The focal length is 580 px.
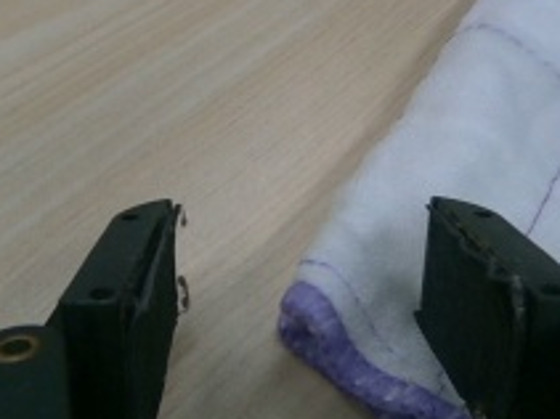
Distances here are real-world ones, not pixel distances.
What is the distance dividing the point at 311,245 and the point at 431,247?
0.096ft

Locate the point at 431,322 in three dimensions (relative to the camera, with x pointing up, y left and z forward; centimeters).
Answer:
(-1.8, -2.5, 9.5)

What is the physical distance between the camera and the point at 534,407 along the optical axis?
0.237 ft

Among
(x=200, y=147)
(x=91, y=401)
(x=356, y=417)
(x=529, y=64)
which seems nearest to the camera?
(x=91, y=401)

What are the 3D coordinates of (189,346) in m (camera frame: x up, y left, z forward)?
(-0.025, 0.017, 0.107)

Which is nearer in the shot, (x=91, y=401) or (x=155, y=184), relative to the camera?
(x=91, y=401)

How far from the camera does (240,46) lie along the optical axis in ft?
0.476

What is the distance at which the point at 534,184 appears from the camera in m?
0.126

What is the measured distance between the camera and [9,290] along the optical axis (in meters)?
0.107

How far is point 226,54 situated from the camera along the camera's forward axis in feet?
0.470

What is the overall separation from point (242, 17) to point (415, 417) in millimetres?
105

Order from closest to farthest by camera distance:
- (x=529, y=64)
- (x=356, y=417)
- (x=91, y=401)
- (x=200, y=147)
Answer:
(x=91, y=401) → (x=356, y=417) → (x=200, y=147) → (x=529, y=64)

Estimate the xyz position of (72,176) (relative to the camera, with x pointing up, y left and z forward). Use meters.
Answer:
(0.007, 0.044, 0.121)

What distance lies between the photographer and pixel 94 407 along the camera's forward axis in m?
0.068

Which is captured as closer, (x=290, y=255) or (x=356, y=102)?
(x=290, y=255)

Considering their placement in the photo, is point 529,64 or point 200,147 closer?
point 200,147

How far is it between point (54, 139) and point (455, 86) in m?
0.095

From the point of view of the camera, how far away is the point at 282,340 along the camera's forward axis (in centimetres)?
11.0

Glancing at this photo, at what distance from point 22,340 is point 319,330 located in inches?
2.15

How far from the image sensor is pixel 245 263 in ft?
0.382

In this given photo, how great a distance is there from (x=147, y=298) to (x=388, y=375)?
0.154ft

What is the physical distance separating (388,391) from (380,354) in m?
0.013

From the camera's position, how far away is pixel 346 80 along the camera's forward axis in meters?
0.144
